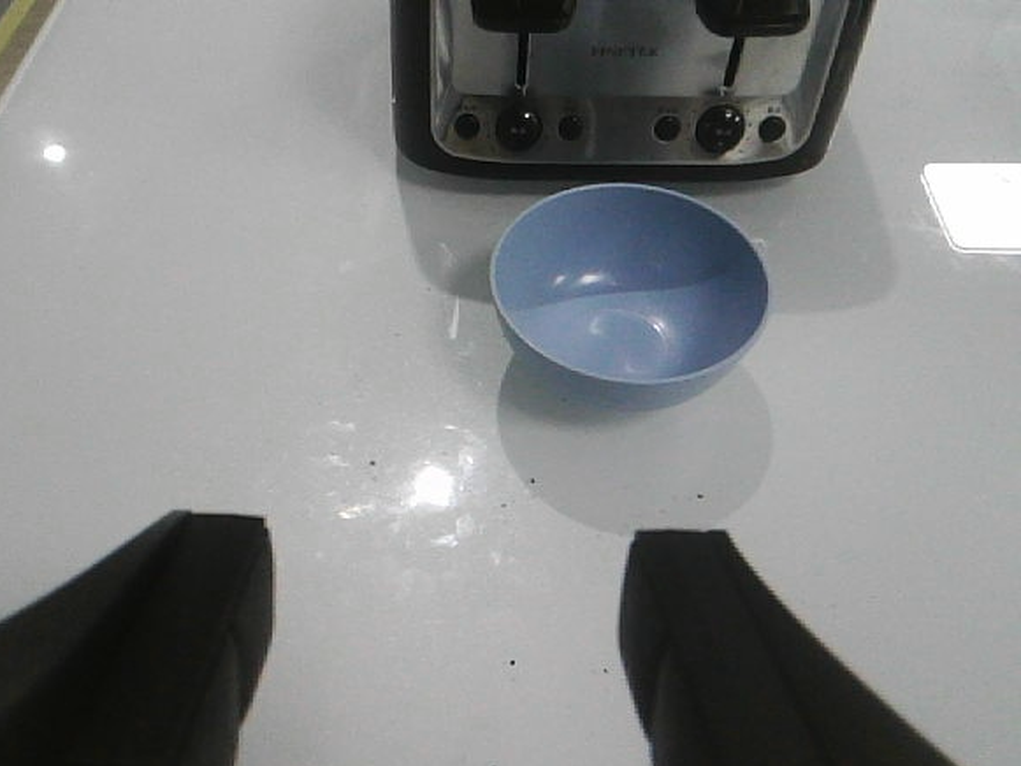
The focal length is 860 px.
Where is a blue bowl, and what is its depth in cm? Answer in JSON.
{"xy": [631, 296], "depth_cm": 47.9}
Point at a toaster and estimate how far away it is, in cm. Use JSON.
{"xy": [628, 81], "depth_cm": 48.6}
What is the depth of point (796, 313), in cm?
47.7
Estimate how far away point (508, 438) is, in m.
0.43
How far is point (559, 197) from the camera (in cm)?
45.2
